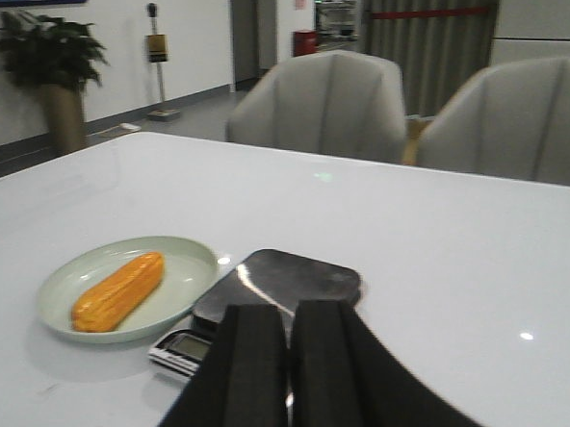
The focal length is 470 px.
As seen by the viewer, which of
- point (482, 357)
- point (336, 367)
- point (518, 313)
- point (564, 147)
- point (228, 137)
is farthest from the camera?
point (228, 137)

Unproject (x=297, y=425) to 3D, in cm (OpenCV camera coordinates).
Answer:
(0.2, 3.5, 8.0)

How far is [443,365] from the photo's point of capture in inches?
17.11

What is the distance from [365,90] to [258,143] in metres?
0.312

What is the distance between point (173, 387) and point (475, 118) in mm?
915

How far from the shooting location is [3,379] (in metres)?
0.441

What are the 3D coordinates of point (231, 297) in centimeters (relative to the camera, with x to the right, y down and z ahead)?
(-5.4, 8.5, 47.6)

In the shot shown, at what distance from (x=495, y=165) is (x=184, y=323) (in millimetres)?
876

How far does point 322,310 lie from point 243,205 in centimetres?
66.7

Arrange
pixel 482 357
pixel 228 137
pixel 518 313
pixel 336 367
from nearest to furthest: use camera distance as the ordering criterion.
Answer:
pixel 336 367
pixel 482 357
pixel 518 313
pixel 228 137

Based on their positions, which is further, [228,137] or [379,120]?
[228,137]

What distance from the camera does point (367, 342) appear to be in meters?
0.096

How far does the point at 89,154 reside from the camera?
106.0 cm

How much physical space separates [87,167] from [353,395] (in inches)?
39.20

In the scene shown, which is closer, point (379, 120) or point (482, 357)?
point (482, 357)

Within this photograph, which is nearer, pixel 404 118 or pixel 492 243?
pixel 492 243

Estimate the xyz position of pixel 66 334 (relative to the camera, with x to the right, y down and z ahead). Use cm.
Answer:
(-20.8, 11.5, 45.3)

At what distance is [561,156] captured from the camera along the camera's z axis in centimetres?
102.4

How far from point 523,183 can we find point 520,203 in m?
0.089

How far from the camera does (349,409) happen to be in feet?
0.265

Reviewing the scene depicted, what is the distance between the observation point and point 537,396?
0.400m

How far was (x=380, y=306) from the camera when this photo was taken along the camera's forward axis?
0.515 metres

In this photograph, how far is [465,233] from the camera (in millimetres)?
660
